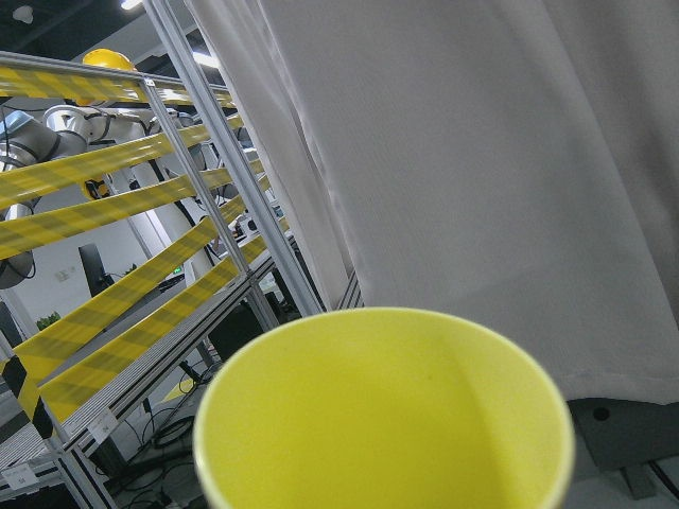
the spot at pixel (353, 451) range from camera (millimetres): 136
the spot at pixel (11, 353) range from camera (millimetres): 1001
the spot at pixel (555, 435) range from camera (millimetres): 89
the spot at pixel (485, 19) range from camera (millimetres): 671
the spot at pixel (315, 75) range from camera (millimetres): 743
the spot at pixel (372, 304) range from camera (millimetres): 819
